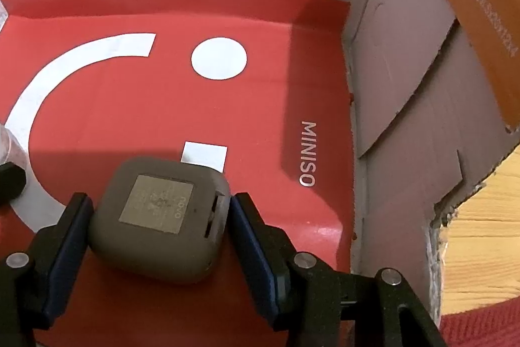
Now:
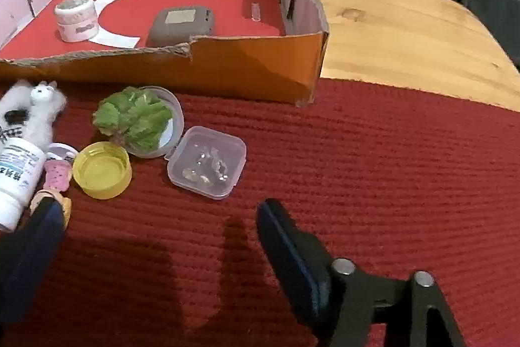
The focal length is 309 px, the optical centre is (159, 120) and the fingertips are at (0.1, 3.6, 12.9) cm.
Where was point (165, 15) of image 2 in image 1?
[127, 187]
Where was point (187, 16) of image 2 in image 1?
[169, 212]
